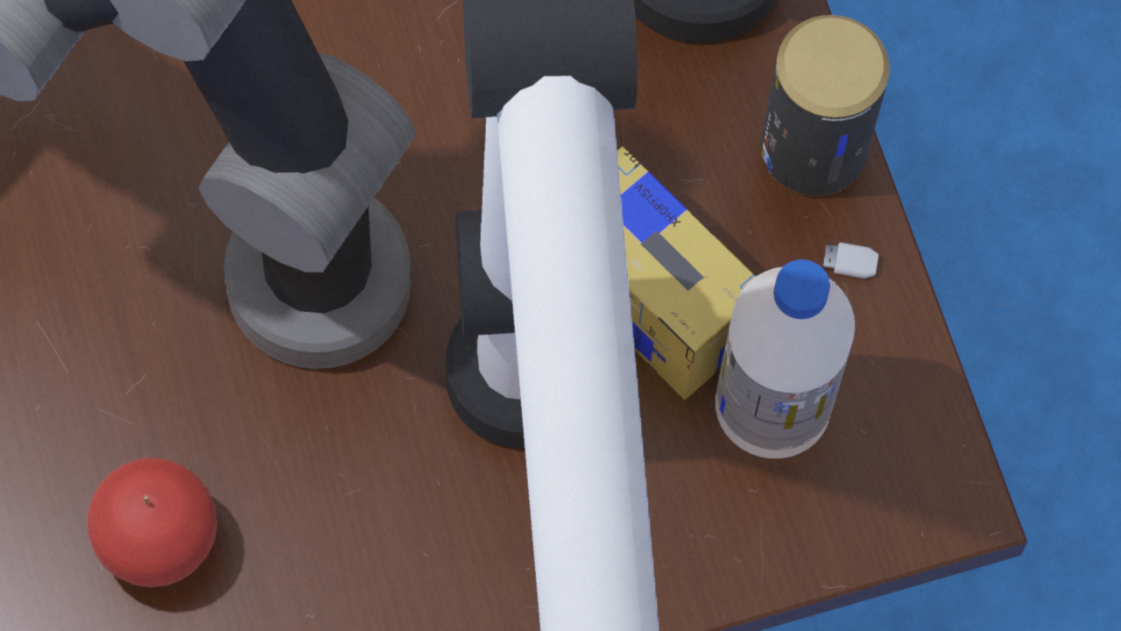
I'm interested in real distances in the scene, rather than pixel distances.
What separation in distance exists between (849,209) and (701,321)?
0.163 meters

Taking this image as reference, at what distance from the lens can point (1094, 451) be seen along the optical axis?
2726 mm

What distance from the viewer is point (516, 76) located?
1.549 meters

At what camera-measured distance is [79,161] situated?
2118 mm

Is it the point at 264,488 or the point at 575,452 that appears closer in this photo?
the point at 575,452

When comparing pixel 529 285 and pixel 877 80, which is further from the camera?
pixel 877 80

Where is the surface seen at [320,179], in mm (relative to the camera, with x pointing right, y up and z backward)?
(-130, 74, -1882)

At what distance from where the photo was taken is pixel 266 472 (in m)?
2.047

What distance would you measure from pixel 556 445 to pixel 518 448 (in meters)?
0.518

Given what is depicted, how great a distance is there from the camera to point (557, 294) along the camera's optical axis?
1543 millimetres

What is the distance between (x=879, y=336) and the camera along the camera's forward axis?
209.1 centimetres

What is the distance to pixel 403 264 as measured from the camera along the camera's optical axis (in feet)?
6.763

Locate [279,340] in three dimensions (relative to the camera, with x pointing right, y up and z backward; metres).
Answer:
(-0.165, -0.015, -2.043)

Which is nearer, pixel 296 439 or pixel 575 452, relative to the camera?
pixel 575 452

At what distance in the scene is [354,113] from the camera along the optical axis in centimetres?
189.5

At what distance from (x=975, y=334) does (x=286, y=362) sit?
85.1cm

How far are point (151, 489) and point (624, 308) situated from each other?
0.499 metres

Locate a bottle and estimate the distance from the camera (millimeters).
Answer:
(784,360), 1932 millimeters
